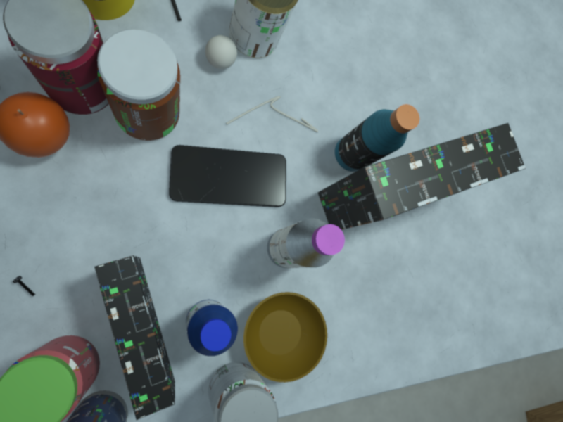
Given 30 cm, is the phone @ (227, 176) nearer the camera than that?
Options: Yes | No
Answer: No
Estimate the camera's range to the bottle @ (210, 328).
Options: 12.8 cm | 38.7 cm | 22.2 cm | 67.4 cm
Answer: 38.7 cm
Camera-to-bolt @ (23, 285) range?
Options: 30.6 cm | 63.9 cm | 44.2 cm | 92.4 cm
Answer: 44.2 cm
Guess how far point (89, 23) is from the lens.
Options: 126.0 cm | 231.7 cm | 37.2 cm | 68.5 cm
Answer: 37.2 cm
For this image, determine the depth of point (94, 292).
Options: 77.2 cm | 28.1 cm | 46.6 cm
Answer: 46.6 cm
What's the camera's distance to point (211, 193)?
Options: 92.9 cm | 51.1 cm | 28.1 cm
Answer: 51.1 cm
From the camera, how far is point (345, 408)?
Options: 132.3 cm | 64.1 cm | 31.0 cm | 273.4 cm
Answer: 132.3 cm
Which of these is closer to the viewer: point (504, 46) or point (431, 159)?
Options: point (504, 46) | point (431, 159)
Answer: point (431, 159)
